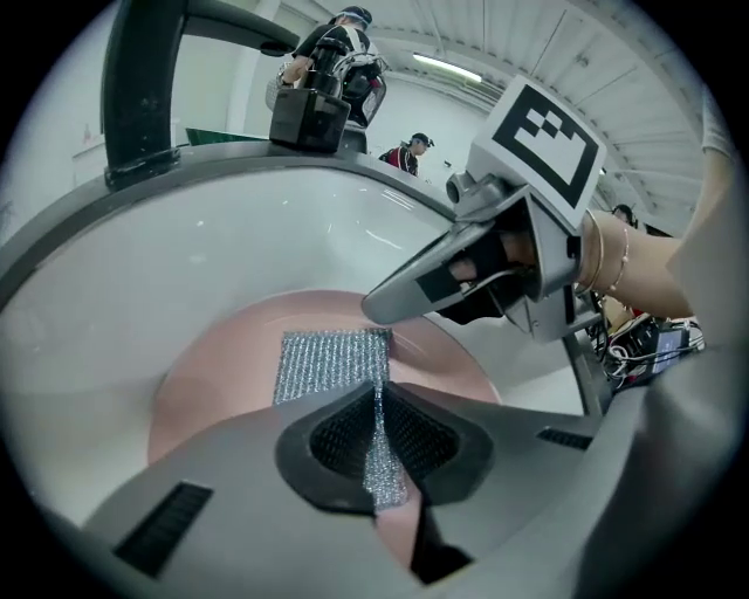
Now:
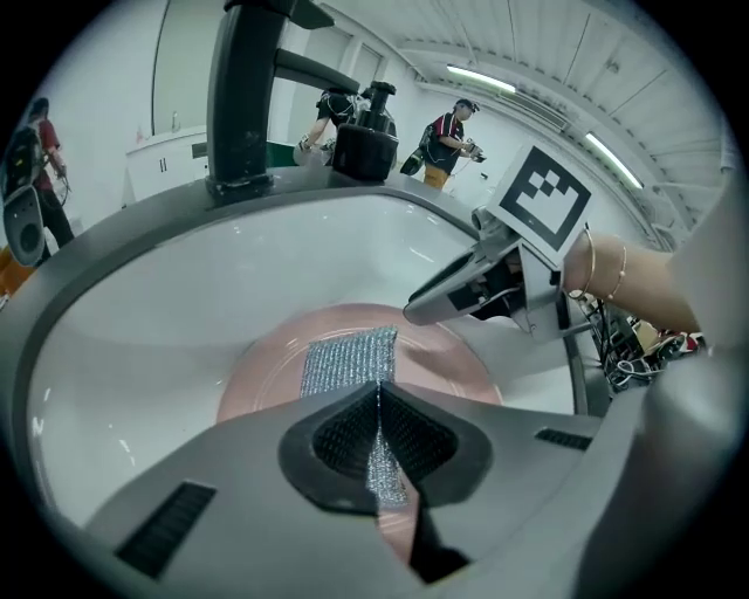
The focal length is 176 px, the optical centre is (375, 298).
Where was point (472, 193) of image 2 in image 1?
[435, 181]
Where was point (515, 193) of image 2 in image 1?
[512, 127]
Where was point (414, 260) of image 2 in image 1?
[375, 245]
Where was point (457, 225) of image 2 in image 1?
[424, 202]
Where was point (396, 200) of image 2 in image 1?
[348, 175]
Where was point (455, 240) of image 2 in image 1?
[424, 220]
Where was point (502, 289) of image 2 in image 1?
[494, 272]
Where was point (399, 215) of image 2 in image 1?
[353, 193]
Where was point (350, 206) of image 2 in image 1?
[286, 182]
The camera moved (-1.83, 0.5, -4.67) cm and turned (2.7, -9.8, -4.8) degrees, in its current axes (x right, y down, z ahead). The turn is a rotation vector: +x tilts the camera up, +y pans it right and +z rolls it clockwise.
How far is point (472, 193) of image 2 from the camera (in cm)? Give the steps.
Same point in image 1: (435, 181)
Lens distortion: too large to triangulate
Depth ≈ 341.5 cm
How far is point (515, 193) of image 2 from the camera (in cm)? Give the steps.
Same point in image 1: (512, 127)
Lens distortion: too large to triangulate
Depth ≈ 8.3 cm
